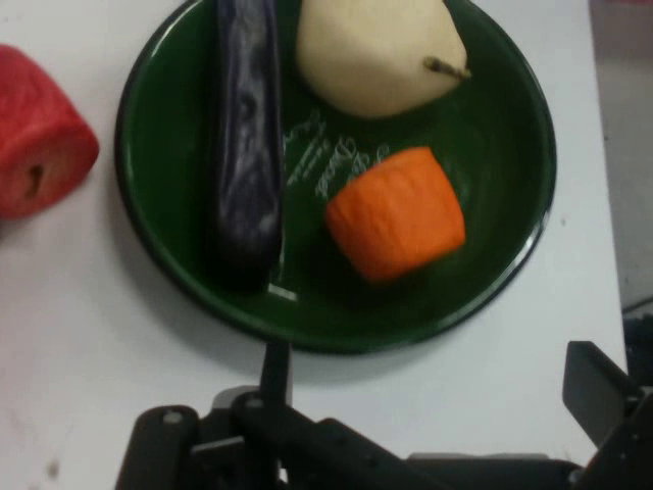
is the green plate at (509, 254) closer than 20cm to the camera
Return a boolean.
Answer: False
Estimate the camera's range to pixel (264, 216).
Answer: 28.4cm.
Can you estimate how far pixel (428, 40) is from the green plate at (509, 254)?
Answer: 11.1cm.
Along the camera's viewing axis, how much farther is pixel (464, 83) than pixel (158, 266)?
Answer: 6.7cm.
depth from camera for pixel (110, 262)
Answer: 31.4cm.
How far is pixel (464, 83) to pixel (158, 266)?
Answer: 19.7cm.
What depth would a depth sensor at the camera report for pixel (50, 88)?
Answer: 28.4cm.
